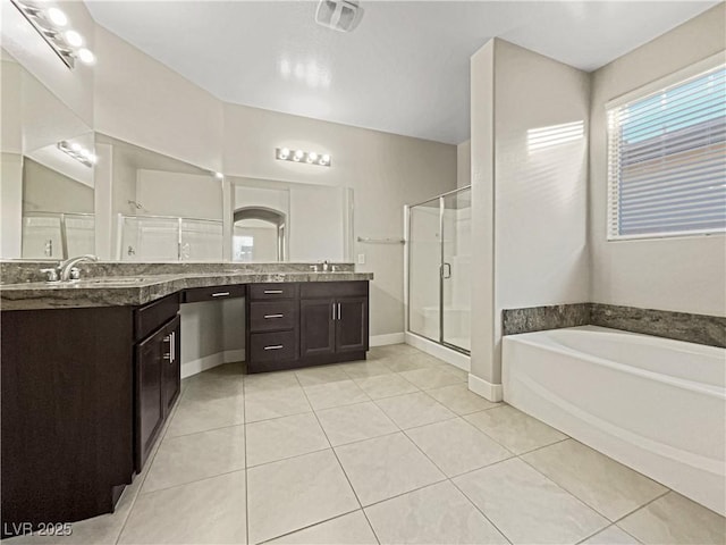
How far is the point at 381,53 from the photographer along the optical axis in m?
2.29

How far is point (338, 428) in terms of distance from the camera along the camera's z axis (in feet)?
5.93

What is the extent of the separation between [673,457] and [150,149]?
144 inches

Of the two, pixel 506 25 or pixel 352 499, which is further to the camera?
pixel 506 25

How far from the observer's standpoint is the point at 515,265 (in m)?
2.24

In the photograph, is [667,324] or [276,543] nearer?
[276,543]

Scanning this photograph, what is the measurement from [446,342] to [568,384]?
4.97 ft

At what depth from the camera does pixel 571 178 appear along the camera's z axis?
8.05ft

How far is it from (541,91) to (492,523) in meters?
2.72

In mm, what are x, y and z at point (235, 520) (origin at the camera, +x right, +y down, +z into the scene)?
(-480, 933, 1155)

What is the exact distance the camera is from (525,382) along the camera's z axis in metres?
2.02

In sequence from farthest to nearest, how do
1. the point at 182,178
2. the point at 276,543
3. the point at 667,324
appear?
the point at 182,178, the point at 667,324, the point at 276,543

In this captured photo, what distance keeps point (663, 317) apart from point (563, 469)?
1.45 m

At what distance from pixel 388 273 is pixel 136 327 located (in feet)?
9.17

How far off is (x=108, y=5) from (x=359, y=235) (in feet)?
8.44

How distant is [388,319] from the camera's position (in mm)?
3730

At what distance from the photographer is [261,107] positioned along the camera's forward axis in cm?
310

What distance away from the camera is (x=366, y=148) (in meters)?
3.60

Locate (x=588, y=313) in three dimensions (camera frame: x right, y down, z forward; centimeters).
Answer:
(188, 35, 257)

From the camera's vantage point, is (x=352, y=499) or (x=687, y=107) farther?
(x=687, y=107)

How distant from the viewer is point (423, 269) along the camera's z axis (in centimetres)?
367

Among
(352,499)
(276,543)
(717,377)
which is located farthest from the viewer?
(717,377)

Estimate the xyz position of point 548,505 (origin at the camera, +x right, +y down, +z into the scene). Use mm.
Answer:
(740, 930, 1225)
